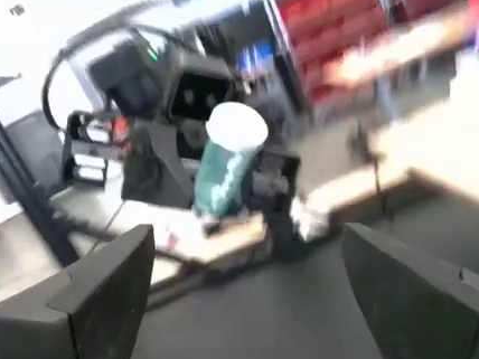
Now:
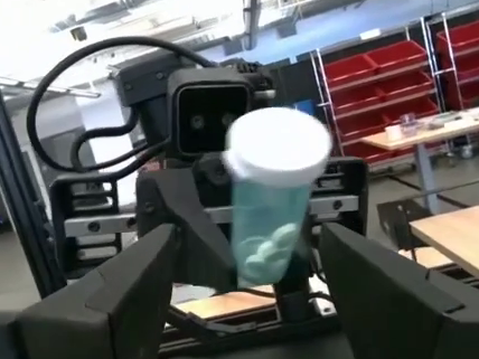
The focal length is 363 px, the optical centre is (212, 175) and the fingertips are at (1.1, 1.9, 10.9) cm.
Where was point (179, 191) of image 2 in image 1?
[163, 142]
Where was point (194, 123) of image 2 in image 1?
[186, 94]
